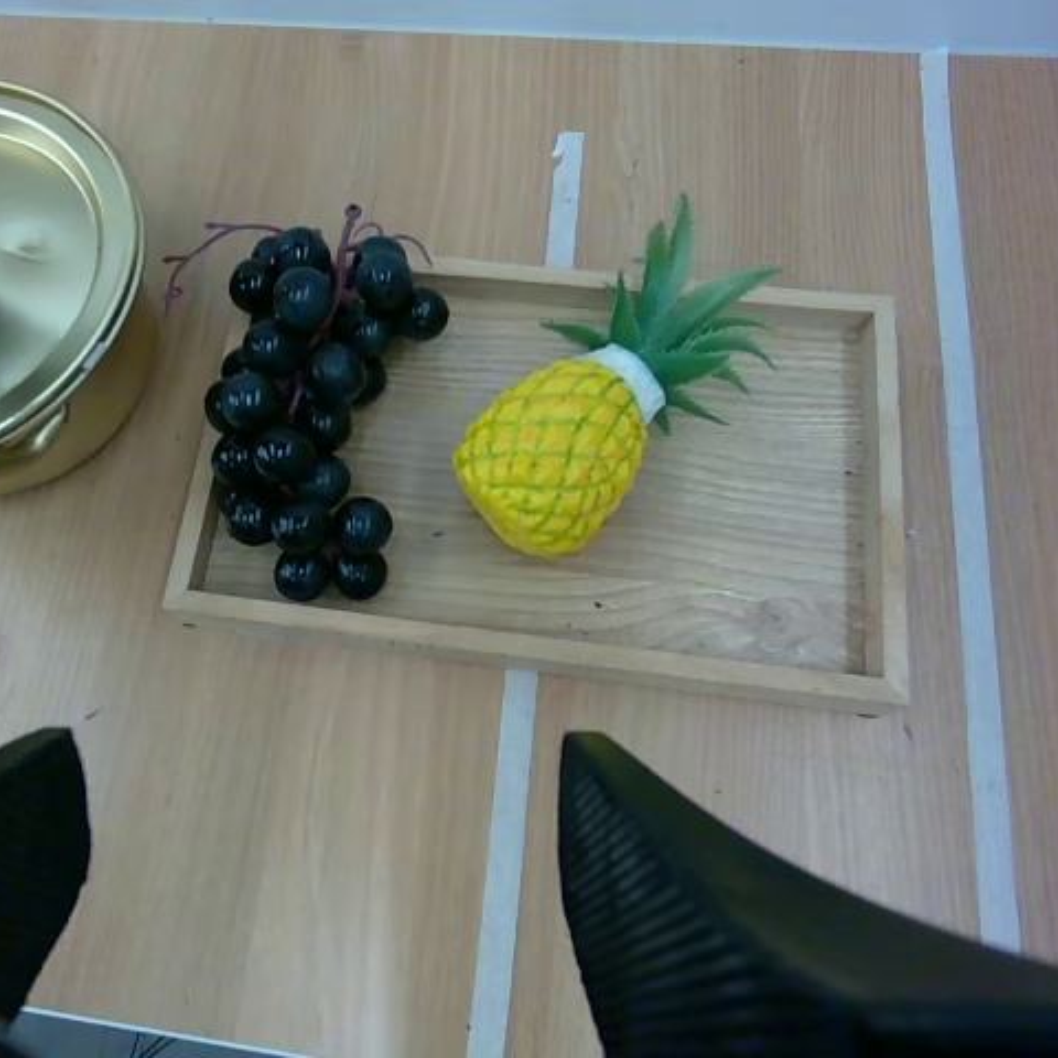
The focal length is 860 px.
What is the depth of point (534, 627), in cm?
31.6
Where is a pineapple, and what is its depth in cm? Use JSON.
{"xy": [552, 457], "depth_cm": 27.4}
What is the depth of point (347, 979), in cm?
29.1
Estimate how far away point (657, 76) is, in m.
0.402
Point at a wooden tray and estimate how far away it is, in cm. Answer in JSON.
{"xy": [748, 574], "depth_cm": 31.6}
